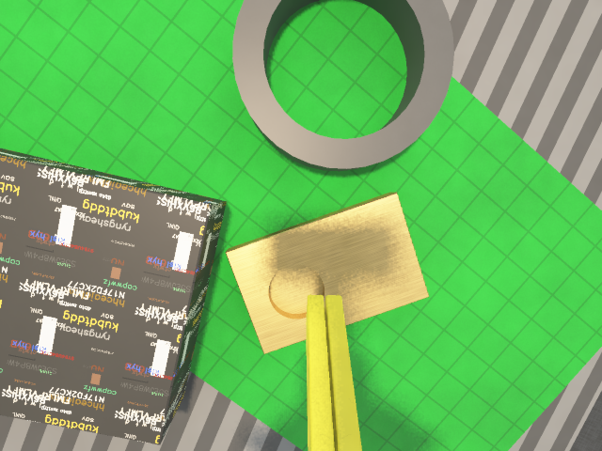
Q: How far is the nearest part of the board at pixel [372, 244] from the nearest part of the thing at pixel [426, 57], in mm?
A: 18
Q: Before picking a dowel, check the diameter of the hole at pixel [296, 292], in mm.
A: 30
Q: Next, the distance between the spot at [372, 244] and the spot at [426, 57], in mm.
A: 94
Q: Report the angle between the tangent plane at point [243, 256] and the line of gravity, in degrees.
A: 90
